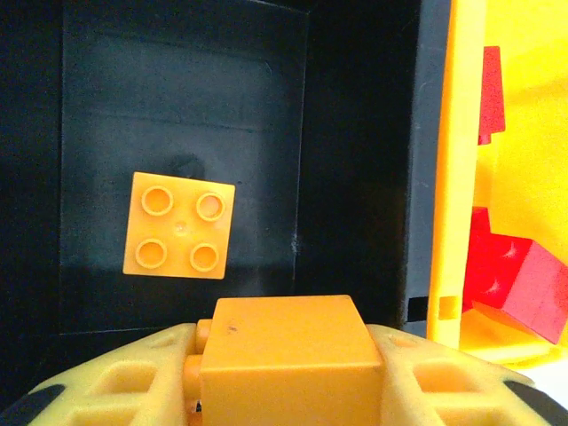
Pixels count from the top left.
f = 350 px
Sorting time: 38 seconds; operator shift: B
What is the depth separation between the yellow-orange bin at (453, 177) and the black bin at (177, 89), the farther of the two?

By about 0.049 meters.

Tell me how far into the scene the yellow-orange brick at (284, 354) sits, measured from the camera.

Looks like 0.070 meters.

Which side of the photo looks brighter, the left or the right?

The right side looks much brighter than the left.

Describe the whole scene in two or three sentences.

A gripper holds a yellow-orange toy brick at the bottom of the view, over a black bin with another yellow-orange brick lying in it. To the right is a yellow bin with red toy bricks in it.

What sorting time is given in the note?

38 seconds

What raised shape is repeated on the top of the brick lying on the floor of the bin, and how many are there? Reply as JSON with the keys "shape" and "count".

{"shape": "round stud", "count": 4}

